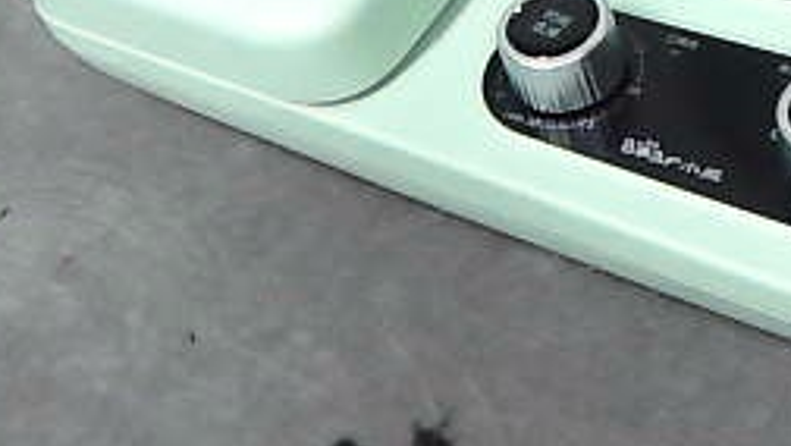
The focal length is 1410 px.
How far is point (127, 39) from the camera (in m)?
0.471
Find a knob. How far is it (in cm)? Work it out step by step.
Position in the image: (563, 54)
Opposite edges: (507, 77), (616, 22)
Span in pixels = √((616 − 507)² + (77 − 22)²) = 122 px
Real span ≈ 3.3 cm
Depth = focal length × real span / span in pixels = 1410 × 3.3 / 122 = 38.1 cm
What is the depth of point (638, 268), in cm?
37.9
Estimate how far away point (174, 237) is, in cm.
49.2
